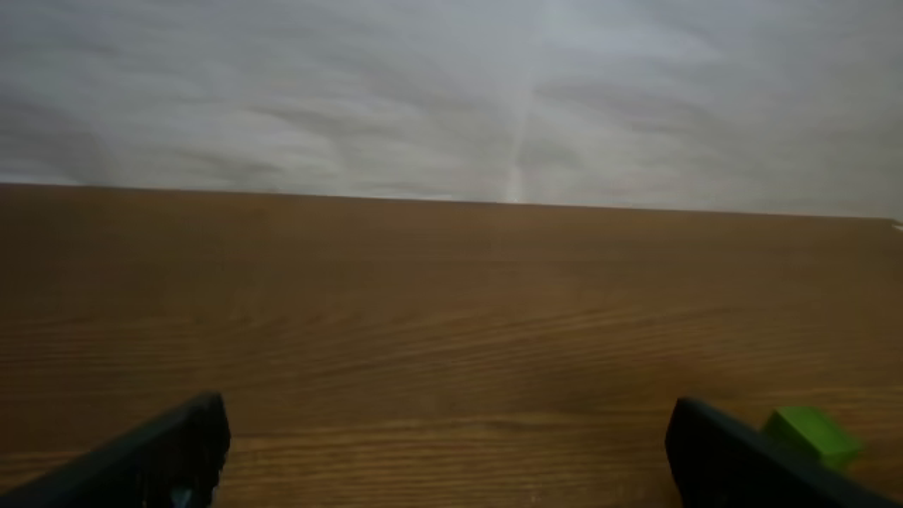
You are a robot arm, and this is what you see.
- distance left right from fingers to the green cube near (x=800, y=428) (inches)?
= right: 9.0
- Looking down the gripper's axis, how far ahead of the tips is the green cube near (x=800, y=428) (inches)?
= 6.3
